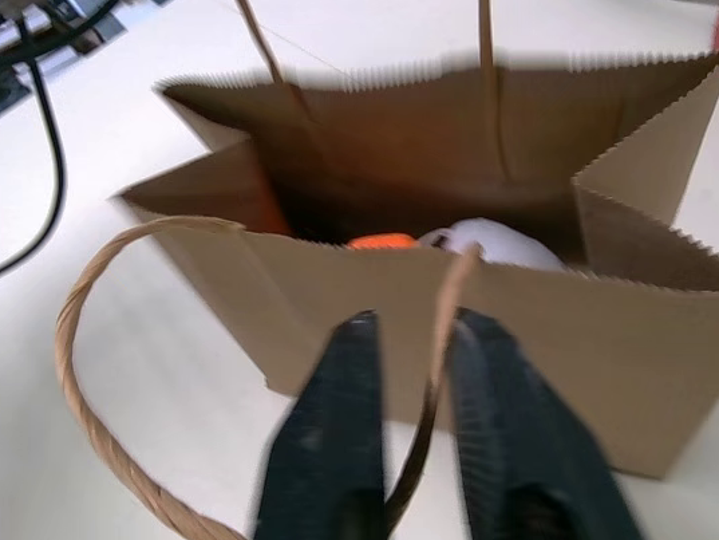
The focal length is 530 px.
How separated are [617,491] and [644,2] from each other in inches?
16.70

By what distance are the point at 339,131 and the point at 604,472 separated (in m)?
0.19

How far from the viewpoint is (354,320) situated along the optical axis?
88 millimetres

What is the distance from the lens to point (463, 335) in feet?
0.28

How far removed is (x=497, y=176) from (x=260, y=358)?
134mm

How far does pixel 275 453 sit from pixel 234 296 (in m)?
0.14

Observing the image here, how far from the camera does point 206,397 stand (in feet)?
0.98

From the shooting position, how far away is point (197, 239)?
0.18m

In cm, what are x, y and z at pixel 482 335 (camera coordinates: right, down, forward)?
(2.0, 1.0, 8.4)

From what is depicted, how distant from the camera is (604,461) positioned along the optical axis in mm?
64

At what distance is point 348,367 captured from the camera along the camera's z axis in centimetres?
7.6

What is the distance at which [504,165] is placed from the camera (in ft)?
0.72

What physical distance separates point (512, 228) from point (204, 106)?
0.498 ft

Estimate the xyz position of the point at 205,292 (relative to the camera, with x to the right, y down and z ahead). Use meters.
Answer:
(-0.061, 0.009, 0.211)

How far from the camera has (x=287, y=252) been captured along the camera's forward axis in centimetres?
16.1

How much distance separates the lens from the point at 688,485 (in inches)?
7.88

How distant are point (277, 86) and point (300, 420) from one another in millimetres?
183

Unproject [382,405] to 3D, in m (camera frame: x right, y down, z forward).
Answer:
(0.003, 0.018, 0.070)
